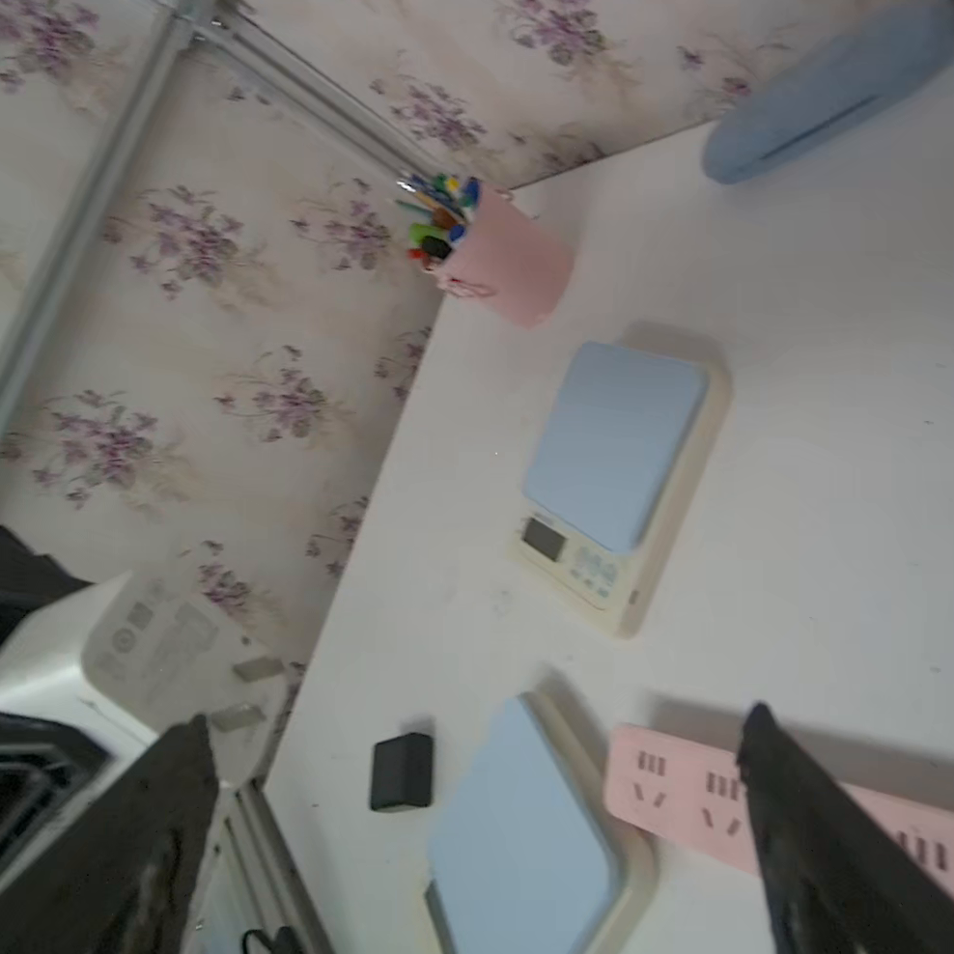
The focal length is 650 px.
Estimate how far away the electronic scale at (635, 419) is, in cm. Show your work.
Real span: about 16.9 cm
Edges: (564, 600), (660, 355)
Apparent span = sqrt((660 - 564)^2 + (600 - 355)^2) = 263 px
Depth = focal length * real span / apparent span = 650 * 16.9 / 263 = 41.8 cm
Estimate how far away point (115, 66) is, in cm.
67.8
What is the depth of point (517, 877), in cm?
37.9
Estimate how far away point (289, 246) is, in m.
0.787
